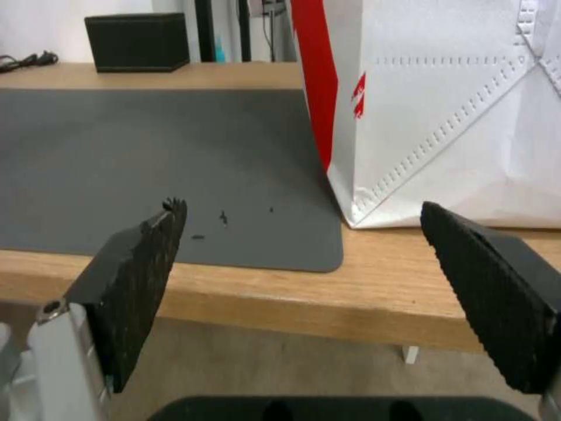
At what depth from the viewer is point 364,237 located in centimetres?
26.0

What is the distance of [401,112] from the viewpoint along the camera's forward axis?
214 mm

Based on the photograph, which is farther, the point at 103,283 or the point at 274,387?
the point at 274,387

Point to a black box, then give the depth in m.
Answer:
[138,42], 0.687 m

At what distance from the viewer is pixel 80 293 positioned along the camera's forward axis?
7.7 centimetres

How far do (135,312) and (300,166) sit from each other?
10.60 inches

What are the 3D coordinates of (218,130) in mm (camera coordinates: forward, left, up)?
(426, 95, 90)

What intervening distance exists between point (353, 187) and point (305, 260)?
62 millimetres

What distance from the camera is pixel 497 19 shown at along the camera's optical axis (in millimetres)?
186

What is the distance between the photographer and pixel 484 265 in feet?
0.301

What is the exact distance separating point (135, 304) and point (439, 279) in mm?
221

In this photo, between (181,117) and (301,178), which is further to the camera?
(181,117)

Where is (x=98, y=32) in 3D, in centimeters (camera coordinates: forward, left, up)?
(69.1, 44.9, 32.7)

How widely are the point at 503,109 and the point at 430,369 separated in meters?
1.073

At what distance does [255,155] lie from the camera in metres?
0.364

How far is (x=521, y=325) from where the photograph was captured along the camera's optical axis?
3.07 inches

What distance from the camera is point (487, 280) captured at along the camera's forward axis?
0.091 meters

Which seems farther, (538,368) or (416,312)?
(416,312)
